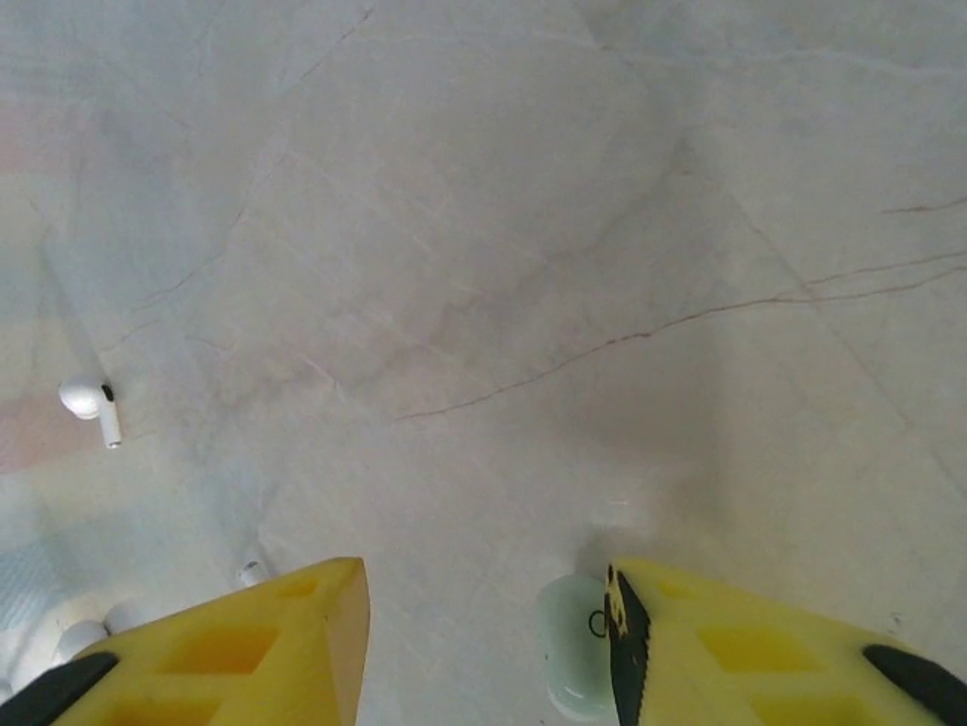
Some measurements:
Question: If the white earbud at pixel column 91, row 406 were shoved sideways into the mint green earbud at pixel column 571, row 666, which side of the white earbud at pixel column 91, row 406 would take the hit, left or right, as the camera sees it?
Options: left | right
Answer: right

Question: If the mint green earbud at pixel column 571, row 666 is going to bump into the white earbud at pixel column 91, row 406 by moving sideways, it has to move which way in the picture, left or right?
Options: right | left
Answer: left

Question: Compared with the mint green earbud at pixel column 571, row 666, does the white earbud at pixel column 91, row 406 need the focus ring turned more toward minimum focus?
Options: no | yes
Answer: no

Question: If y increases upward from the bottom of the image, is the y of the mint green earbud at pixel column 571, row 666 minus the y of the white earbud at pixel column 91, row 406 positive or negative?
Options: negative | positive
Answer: negative

